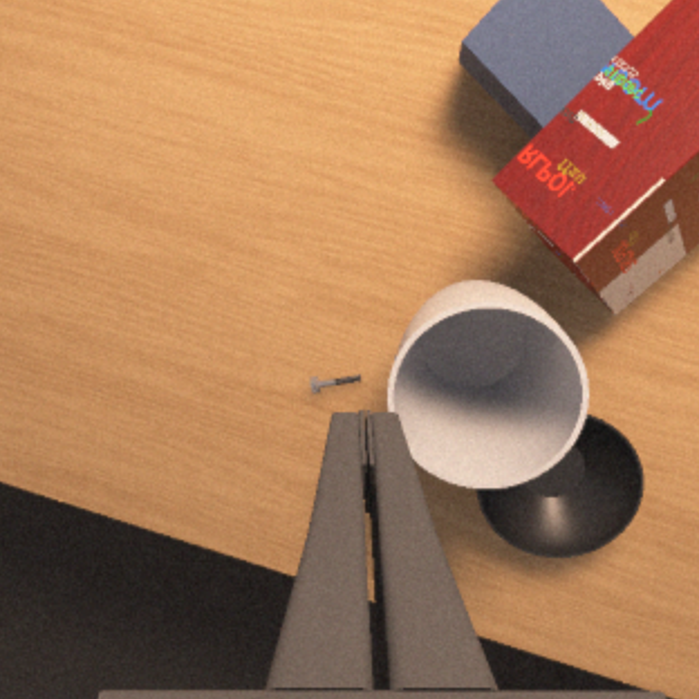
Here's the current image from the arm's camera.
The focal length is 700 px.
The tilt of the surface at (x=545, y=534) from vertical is 43 deg.
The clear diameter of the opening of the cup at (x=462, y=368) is 0.069 m.
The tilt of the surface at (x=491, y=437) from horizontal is 87 deg.
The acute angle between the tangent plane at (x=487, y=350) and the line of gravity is 90 deg.
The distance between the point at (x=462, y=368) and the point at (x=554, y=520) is 0.098 m.
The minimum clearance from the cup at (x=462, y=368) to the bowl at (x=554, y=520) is 0.012 m.
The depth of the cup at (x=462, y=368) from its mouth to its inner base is 0.103 m.
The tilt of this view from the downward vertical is 15 deg.
